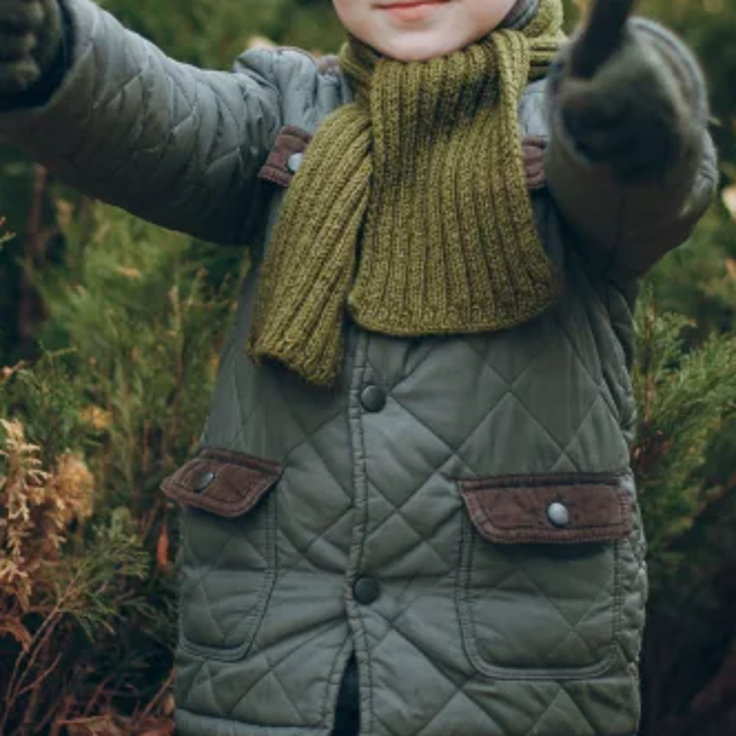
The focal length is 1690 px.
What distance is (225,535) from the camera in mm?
2152

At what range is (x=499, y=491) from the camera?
2.07m

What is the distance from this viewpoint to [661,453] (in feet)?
9.01

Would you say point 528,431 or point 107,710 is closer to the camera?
point 528,431

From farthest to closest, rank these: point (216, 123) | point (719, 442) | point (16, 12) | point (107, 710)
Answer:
1. point (719, 442)
2. point (107, 710)
3. point (216, 123)
4. point (16, 12)

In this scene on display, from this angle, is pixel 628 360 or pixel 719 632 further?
pixel 719 632

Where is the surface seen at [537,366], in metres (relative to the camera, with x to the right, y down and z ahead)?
(0.21, 0.00, 2.12)

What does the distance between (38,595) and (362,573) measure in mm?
683

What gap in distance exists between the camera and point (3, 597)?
2483 millimetres

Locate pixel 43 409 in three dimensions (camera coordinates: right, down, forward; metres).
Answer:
(-0.51, 0.06, 2.63)

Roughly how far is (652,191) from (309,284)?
45 cm

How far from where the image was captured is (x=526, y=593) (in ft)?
6.84

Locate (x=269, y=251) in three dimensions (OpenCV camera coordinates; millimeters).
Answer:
(-128, -151, 2183)

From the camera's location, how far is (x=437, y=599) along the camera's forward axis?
6.76ft

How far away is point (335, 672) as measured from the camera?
2.04m

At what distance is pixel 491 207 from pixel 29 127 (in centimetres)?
57

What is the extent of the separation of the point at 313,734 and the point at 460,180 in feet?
2.27

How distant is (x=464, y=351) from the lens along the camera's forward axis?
2.10 m

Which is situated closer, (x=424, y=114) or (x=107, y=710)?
(x=424, y=114)

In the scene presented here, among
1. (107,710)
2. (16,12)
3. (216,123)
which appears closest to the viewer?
(16,12)

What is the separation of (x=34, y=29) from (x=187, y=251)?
107 centimetres

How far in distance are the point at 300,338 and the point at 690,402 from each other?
2.92 feet

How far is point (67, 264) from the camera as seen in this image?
3.22 meters
